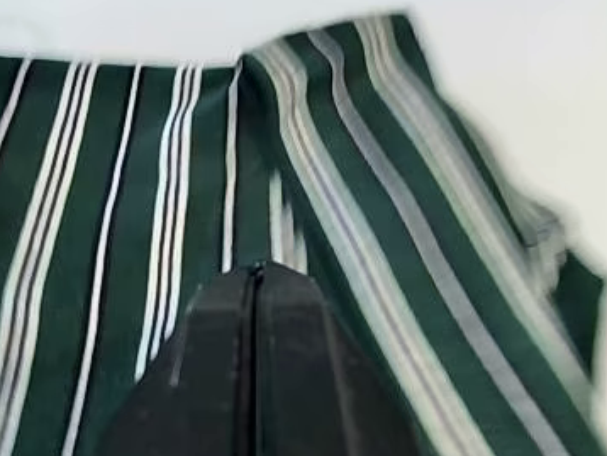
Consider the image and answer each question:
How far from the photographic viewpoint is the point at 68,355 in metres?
0.143

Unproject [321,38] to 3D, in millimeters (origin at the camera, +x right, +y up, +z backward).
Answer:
(7, 80, -215)

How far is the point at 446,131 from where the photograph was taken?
0.654 feet

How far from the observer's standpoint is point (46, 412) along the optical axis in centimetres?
13.5

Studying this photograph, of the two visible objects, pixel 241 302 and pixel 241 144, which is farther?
pixel 241 144

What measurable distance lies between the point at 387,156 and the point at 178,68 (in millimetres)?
99

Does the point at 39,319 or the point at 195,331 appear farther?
the point at 39,319

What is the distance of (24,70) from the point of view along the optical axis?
204 mm

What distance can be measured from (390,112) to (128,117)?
99 millimetres

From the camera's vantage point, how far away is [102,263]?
0.158 metres

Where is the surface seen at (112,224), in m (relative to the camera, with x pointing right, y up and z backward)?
(-0.063, 0.001, -0.166)

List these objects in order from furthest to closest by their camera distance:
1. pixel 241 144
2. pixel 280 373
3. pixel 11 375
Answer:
pixel 241 144
pixel 11 375
pixel 280 373

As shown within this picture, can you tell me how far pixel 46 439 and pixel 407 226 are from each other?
12.1 cm

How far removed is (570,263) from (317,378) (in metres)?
0.144

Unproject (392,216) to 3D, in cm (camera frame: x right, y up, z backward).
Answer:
(2.9, 0.4, -17.2)

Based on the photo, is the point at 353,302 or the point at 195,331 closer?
the point at 195,331

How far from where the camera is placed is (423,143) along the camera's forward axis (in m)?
0.189

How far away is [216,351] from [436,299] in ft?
0.340

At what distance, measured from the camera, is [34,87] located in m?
0.195

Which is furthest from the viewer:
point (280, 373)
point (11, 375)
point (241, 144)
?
point (241, 144)

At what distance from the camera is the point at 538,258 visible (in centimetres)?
17.9

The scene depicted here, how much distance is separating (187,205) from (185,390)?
113 millimetres

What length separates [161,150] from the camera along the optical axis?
0.182 m
